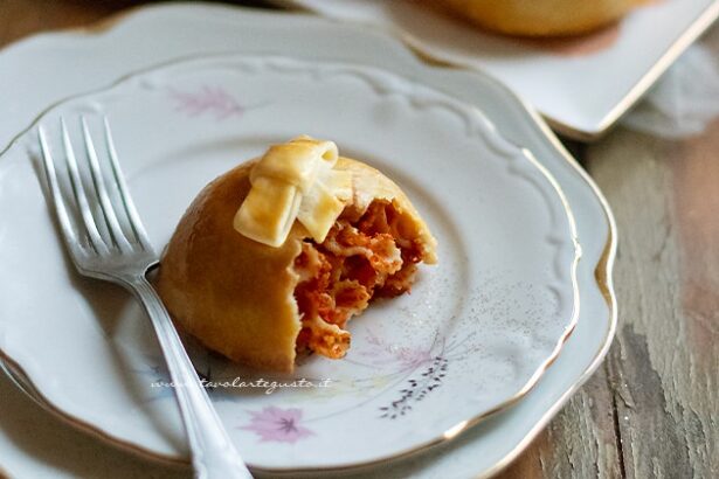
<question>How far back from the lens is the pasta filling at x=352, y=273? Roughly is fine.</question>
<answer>479 mm, roughly.</answer>
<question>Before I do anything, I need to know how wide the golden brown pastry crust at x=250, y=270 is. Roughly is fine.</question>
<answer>Approximately 78 mm.</answer>
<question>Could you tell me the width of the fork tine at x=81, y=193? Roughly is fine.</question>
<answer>It measures about 3 mm.</answer>
